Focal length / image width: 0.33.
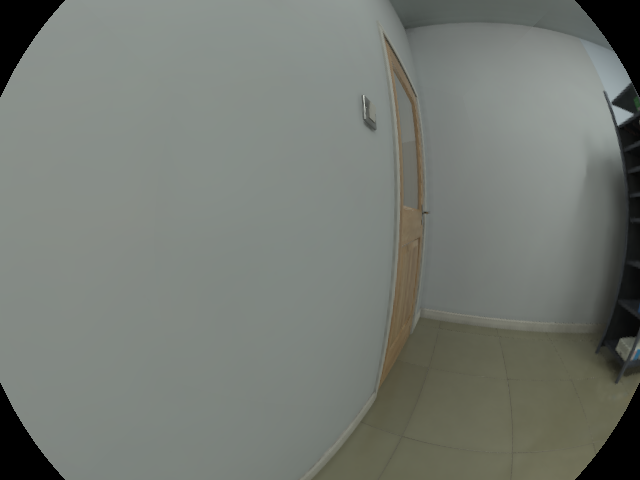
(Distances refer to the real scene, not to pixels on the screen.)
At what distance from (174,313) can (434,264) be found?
2015 mm

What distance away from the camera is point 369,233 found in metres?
0.577

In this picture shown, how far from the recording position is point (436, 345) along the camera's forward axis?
1.351m

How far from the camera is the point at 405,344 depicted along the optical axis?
4.697 ft

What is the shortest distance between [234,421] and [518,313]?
7.448 ft

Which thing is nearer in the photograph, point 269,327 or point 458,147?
point 269,327

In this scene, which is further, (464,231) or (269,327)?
(464,231)

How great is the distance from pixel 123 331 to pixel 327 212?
0.370 m

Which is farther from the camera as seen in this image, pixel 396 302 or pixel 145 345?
pixel 396 302

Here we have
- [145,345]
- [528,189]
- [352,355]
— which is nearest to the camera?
[145,345]

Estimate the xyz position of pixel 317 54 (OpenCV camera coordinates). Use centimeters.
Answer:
(-0.5, -39.5, 32.7)

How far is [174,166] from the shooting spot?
170 mm

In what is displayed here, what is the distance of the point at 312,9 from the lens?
288mm

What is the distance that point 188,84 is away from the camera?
158 millimetres

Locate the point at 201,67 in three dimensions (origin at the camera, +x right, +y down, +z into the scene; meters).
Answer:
(-0.141, -0.205, 0.163)

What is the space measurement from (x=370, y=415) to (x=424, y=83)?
107.91 inches

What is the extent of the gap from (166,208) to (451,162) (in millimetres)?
2059

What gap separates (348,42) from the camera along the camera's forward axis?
428 mm

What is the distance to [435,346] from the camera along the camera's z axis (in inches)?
52.79

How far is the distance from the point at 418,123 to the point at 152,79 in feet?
5.568

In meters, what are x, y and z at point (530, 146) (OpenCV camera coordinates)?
(1.873, -0.832, 1.065)

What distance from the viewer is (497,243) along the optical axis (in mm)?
1393

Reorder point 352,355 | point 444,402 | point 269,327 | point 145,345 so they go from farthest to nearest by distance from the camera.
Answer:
point 444,402 → point 352,355 → point 269,327 → point 145,345
